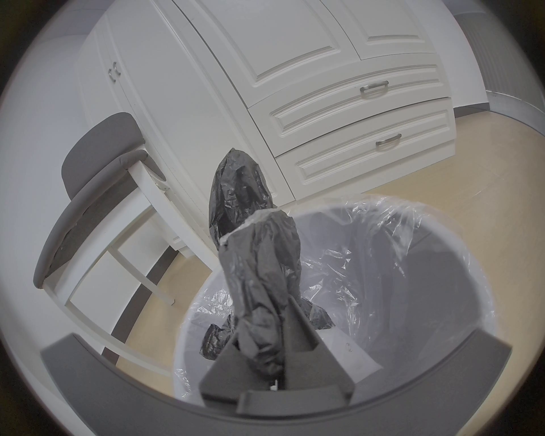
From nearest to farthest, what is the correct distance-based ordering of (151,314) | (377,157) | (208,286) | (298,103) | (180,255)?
(208,286) < (298,103) < (377,157) < (151,314) < (180,255)

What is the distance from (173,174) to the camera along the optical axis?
1.760 ft

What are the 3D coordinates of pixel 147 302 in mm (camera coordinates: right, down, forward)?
(-780, 520, 659)

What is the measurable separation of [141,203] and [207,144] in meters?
0.370

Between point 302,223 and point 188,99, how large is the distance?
1.859 feet

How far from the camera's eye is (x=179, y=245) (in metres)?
0.779

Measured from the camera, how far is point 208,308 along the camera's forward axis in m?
0.135

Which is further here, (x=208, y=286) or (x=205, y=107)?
(x=205, y=107)

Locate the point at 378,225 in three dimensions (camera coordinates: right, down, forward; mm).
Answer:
(90, 6, 110)

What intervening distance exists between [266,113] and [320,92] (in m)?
0.177

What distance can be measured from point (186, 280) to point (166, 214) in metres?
0.604

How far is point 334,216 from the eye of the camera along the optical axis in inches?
5.58

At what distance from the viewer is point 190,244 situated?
0.778 feet

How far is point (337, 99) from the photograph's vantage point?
349mm

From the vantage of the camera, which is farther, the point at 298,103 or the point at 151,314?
the point at 151,314

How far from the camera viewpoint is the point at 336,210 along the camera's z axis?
5.53 inches

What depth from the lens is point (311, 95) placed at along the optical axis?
35.4cm

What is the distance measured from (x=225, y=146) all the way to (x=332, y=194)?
429 mm

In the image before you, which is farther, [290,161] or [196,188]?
[196,188]

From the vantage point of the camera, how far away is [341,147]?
43.5 centimetres

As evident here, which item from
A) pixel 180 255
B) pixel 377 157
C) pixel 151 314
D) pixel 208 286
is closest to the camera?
pixel 208 286

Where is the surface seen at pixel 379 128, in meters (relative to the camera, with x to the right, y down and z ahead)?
(0.356, -0.299, 0.378)

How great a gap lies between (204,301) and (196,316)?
19mm
